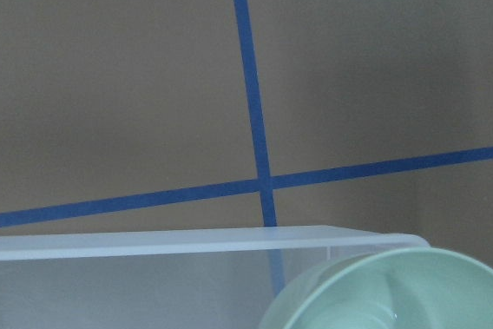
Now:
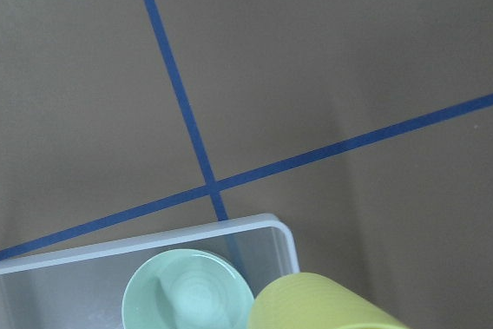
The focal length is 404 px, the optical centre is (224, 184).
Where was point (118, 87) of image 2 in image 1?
[167, 28]
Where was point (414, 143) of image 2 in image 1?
[486, 174]
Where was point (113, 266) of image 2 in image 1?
[110, 268]
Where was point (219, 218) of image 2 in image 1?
[265, 223]
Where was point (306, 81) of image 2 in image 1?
[394, 80]
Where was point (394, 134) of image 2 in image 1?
[469, 160]
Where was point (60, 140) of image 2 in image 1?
[66, 79]
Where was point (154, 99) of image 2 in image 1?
[212, 56]
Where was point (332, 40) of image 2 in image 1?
[428, 42]
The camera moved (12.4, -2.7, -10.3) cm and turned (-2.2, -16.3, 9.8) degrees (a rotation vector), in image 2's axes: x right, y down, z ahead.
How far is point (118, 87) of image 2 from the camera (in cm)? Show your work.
In image 1: (167, 28)
Lens distortion: small
Corrected for the turn = (167, 28) rotated by (2.2, 16.3, -9.8) degrees = (255, 14)
Disparity in x = 255 − 118 = 137 px
Pixels from centre = 255 − 224 = 31 px
Depth = (focal length × move right − pixels from centre × move ahead) / disparity = (404 × 12.4 − 31 × (-10.3)) / 137 = (5009.6 − (-319.3)) / 137 = 5328.9 / 137 = 38.9 cm
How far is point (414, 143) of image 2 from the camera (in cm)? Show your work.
In image 1: (486, 174)
Lens distortion: small
Corrected for the turn = (486, 174) rotated by (2.2, 16.3, -9.8) degrees = (685, 84)
Disparity in x = 685 − 414 = 271 px
Pixels from centre = 685 − 224 = 461 px
Depth = (focal length × move right − pixels from centre × move ahead) / disparity = (404 × 12.4 − 461 × (-10.3)) / 271 = (5009.6 − (-4748.3)) / 271 = 9757.9 / 271 = 36.0 cm
